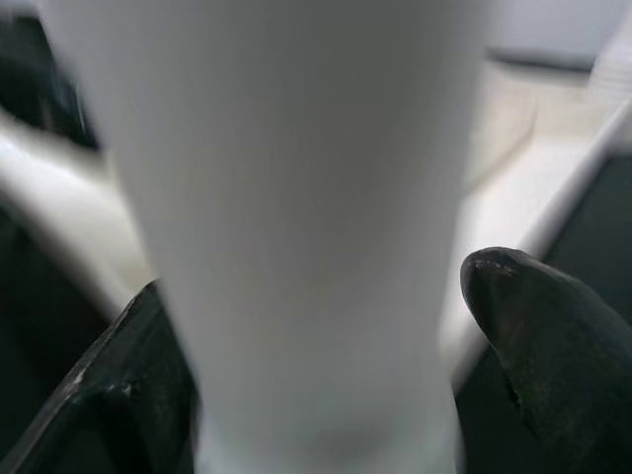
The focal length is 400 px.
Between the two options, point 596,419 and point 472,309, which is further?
point 472,309

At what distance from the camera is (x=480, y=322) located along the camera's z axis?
8.5 cm

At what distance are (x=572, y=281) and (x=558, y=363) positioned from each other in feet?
0.051

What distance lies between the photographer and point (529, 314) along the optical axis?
0.075 metres

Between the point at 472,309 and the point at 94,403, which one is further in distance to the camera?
the point at 472,309

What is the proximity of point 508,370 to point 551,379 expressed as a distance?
13 mm

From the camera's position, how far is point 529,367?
78mm

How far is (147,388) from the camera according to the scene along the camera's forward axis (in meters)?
0.061

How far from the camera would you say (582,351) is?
0.198 ft

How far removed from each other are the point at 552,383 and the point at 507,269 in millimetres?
21

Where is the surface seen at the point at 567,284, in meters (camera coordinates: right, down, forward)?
(0.045, 0.009, 0.071)

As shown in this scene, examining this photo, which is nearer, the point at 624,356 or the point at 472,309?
the point at 624,356

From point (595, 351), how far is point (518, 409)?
2.7cm

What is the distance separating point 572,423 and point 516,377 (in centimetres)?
1.9

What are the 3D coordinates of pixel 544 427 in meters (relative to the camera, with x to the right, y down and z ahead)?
(0.039, 0.033, 0.067)

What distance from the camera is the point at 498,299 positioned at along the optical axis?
7.6 cm

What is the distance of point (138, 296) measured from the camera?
0.220 feet

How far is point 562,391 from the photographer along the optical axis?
6.6cm

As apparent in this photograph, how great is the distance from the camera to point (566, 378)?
0.065m

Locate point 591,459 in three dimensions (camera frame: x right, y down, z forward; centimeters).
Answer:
(4.0, 3.3, 5.7)

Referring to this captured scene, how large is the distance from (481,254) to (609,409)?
1.32 inches
